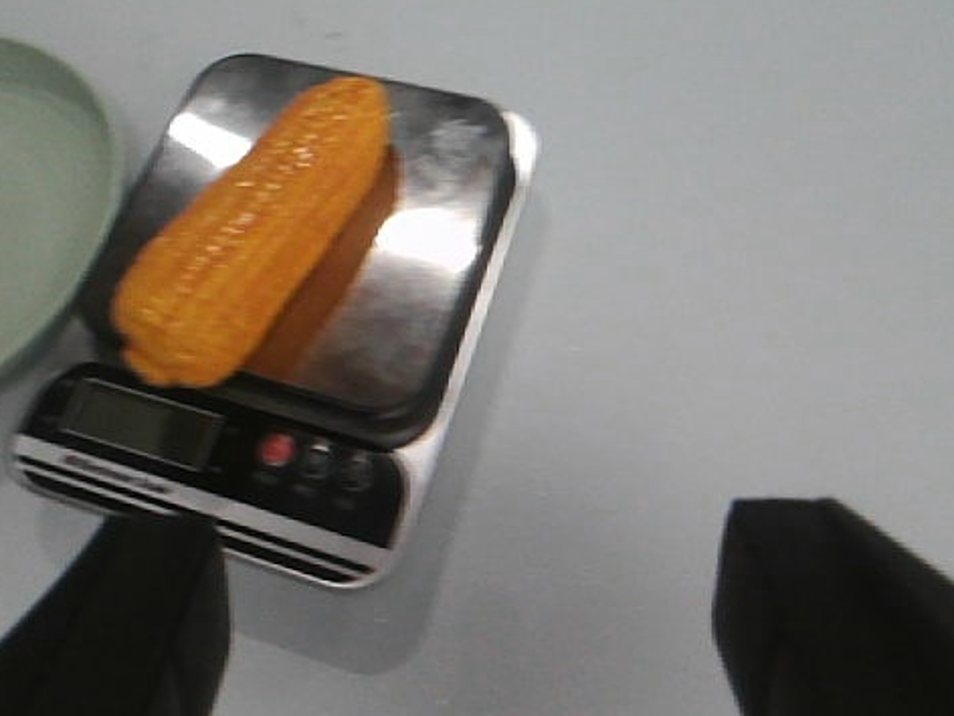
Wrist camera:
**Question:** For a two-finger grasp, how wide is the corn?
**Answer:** 4.4 centimeters

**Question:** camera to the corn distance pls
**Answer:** 31.3 centimeters

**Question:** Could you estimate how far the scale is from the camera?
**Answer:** 33.8 centimeters

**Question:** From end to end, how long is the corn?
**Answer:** 13.0 centimeters

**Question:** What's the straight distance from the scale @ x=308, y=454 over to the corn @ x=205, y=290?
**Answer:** 6.7 centimeters

